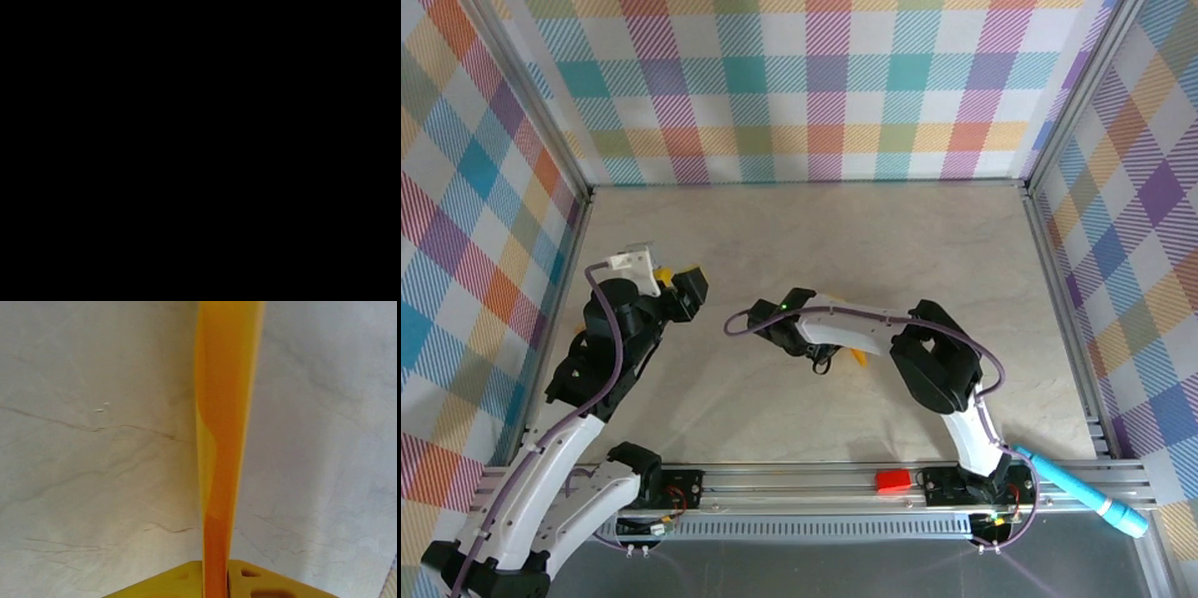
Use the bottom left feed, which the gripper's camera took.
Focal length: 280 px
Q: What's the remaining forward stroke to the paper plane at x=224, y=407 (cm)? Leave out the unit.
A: 9
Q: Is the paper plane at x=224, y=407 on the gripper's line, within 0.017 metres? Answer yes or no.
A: no
